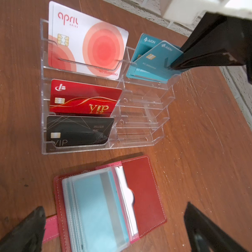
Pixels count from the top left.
**Question:** L/R offset to the wallet at <142, 191> from the tips?
**Answer:** Best guess: 0.045 m right.

**Question:** Would the gripper still be short of the wallet at <142, 191> after advancing 0.19 m in the direction it points? Write 1 for yes and 0 for no.
**Answer:** 0

